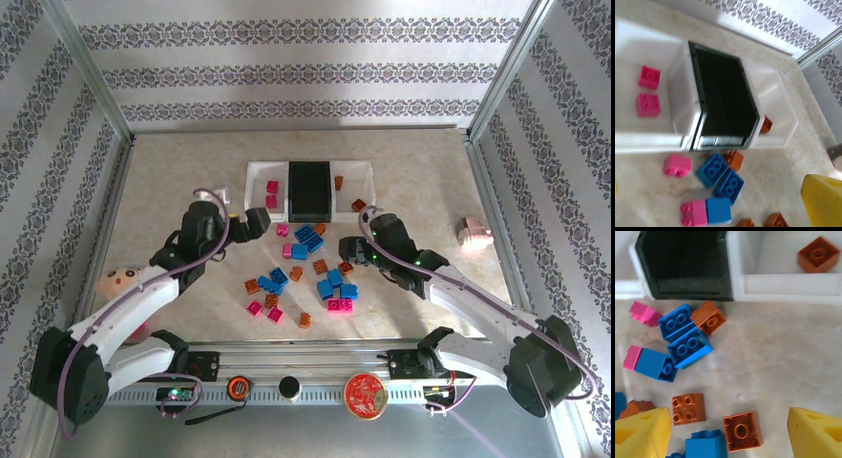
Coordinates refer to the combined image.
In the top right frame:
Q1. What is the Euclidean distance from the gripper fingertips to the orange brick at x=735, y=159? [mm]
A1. 233 millimetres.

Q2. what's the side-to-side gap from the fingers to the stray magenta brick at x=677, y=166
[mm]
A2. 43 millimetres left.

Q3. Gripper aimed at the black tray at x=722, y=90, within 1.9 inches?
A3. No.

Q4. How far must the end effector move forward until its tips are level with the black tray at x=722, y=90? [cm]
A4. 31.7 centimetres.

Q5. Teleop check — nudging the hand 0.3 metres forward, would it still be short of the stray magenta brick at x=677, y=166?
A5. No.

